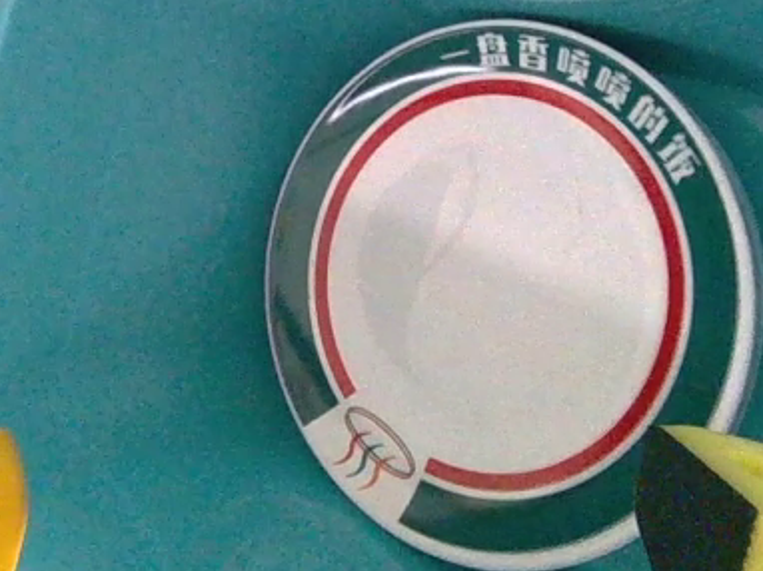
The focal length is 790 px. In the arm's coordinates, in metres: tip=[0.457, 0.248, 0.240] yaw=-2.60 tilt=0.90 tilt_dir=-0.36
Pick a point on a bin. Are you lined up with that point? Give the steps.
Bin: at (108, 102)
Going straight down, the gripper lands at: (694, 386)
Gap right in the image ~ -0.144 m
Gap up in the image ~ 0.090 m
Image right, in the arm's axes = (cos(yaw), sin(yaw)) = (cos(-2.60), sin(-2.60)) = (-0.857, -0.516)
Image up, in the arm's axes = (-sin(yaw), cos(yaw)) = (0.516, -0.857)
Move = gap right * image right + gap up * image up = -0.144 * (-0.857, -0.516) + 0.090 * (0.516, -0.857) = (0.170, -0.003) m
Target = tip + move = (0.457, 0.248) + (0.170, -0.003) = (0.627, 0.245) m
Length of the move = sqrt(0.170**2 + (-0.003)**2) = 0.170 m
Lined up (within 0.02 m)? 0.170 >= 0.02, so no
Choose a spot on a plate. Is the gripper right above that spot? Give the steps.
Plate: at (516, 276)
Going straight down, the gripper lands at: (694, 386)
Gap right in the image ~ -0.056 m
Gap up in the image ~ 0.035 m
Image right, in the arm's axes = (cos(yaw), sin(yaw)) = (cos(-2.60), sin(-2.60)) = (-0.857, -0.516)
Image up, in the arm's axes = (-sin(yaw), cos(yaw)) = (0.516, -0.857)
Move = gap right * image right + gap up * image up = -0.056 * (-0.857, -0.516) + 0.035 * (0.516, -0.857) = (0.066, -0.001) m
Target = tip + move = (0.457, 0.248) + (0.066, -0.001) = (0.523, 0.247) m
Length of the move = sqrt(0.066**2 + (-0.001)**2) = 0.066 m
Lined up (within 0.02 m)? 0.066 >= 0.02, so no
